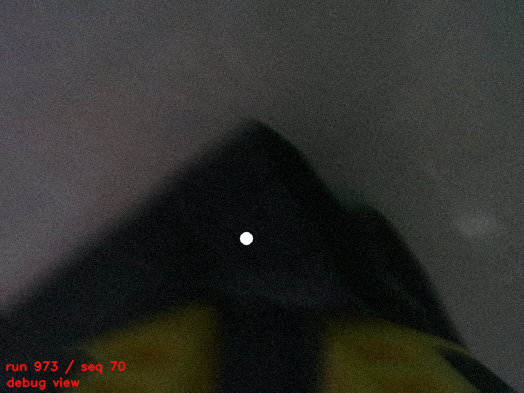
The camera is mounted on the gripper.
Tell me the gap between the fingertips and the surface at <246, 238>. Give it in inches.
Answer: roughly 1.5 inches
